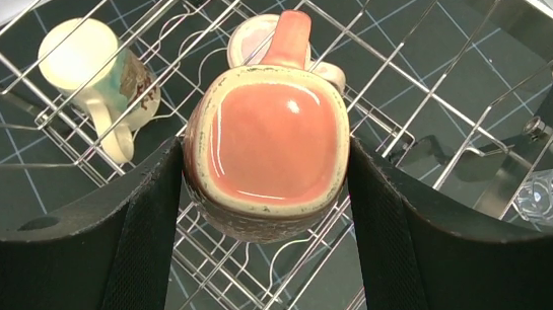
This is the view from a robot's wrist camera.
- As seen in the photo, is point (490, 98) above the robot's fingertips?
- Yes.
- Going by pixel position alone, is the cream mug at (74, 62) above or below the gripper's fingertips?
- The cream mug at (74, 62) appears above the gripper's fingertips in the image.
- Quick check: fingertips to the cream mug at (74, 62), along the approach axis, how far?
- Close to 182 millimetres.
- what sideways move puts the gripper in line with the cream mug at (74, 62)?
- My estimate is 181 millimetres left.
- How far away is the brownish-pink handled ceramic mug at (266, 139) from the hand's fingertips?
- About 36 millimetres from the brownish-pink handled ceramic mug at (266, 139).
